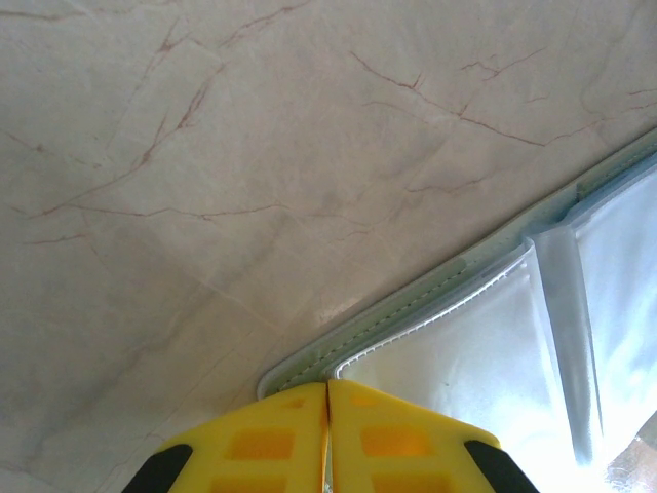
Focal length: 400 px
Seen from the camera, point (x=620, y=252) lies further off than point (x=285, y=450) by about 0.054 metres.
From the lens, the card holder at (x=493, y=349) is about 0.110 metres away.
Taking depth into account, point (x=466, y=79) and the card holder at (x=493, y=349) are 0.070 metres apart.
